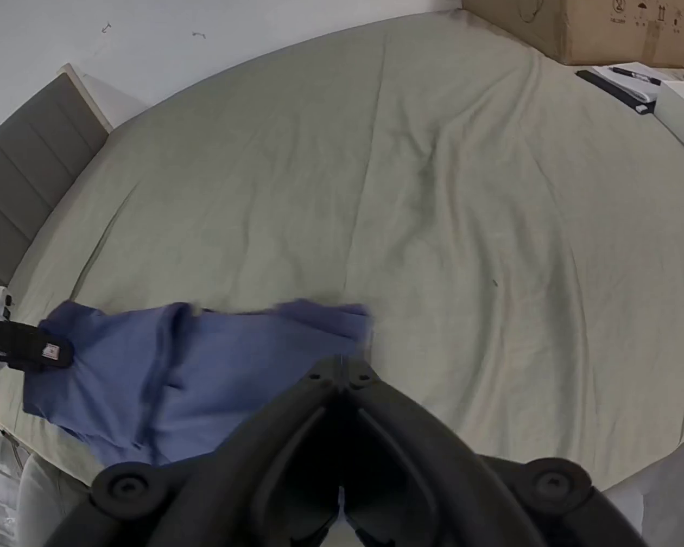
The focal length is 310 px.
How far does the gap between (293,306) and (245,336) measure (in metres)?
0.052

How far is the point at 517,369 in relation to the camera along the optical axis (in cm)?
20.1

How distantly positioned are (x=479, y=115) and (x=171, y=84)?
1122 millimetres

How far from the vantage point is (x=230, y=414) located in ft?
0.730

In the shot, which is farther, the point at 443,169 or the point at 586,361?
the point at 443,169

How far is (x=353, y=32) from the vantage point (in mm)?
746

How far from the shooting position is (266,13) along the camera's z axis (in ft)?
2.448

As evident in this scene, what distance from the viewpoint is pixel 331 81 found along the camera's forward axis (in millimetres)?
540

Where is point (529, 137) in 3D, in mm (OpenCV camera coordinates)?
(240, -164, 319)

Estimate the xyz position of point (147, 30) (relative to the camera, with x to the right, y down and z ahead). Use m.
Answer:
(-0.705, -0.837, 0.713)

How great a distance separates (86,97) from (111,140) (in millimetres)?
278

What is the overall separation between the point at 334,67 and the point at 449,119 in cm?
37.1

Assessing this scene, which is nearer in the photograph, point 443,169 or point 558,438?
point 558,438

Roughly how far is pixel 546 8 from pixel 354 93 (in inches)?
17.92

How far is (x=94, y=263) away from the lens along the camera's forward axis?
0.426 meters

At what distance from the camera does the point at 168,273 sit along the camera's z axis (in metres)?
0.355

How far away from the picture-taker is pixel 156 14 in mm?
671

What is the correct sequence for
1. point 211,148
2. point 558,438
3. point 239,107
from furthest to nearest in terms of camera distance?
point 239,107 > point 211,148 > point 558,438

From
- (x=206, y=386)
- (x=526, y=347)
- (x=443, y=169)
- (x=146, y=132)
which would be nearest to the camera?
(x=526, y=347)

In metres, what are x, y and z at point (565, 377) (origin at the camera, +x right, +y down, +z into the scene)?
(0.164, 0.083, 0.185)

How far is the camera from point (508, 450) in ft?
0.569

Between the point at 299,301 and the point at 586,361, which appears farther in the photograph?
the point at 299,301

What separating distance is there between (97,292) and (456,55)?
30.81 inches
